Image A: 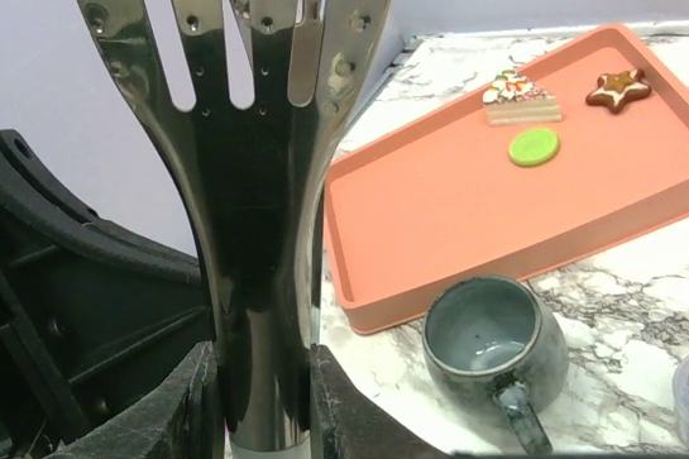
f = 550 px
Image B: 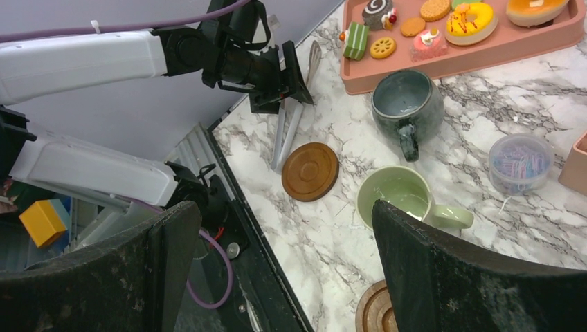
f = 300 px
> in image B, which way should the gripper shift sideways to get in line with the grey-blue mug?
right
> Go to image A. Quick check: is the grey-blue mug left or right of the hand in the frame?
right
